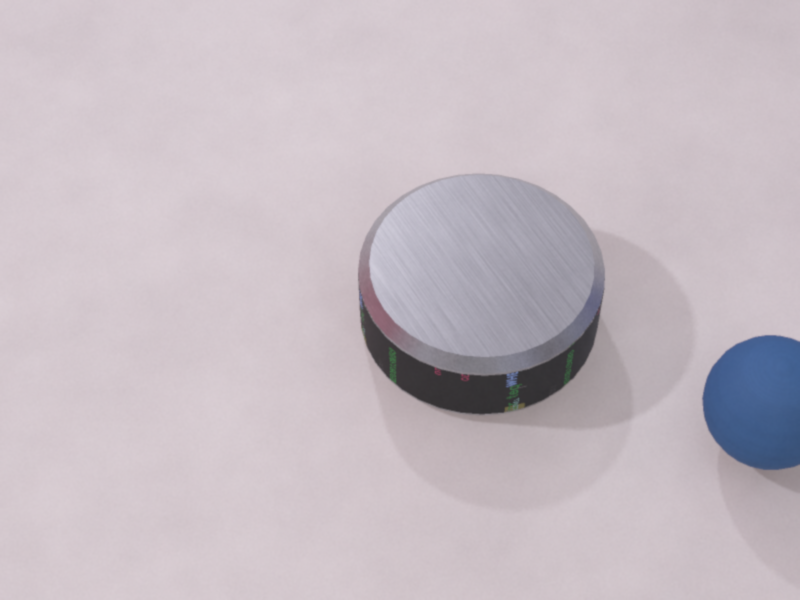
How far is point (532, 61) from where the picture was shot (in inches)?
25.29

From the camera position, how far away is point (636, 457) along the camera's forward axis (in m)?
0.538

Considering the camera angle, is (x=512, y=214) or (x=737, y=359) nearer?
(x=737, y=359)

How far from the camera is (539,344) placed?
52.3 cm

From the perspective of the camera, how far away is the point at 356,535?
1.713 feet

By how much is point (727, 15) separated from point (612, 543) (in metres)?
0.249

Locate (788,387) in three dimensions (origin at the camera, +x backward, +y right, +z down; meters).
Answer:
(-0.503, 0.123, 0.028)

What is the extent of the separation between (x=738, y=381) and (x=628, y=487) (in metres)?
0.054

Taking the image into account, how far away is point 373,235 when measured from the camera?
1.804 feet

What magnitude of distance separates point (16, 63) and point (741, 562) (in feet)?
1.140

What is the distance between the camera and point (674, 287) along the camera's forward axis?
578mm

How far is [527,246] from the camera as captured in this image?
1.790 feet

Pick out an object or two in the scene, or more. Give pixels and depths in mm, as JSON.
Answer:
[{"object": "can", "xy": [480, 293], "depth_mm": 535}]

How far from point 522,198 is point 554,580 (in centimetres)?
13.4

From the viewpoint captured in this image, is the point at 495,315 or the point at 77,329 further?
the point at 77,329

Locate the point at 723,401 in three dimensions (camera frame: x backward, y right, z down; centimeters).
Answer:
(-51.1, 10.4, 3.3)

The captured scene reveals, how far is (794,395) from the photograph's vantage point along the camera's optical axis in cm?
50.2
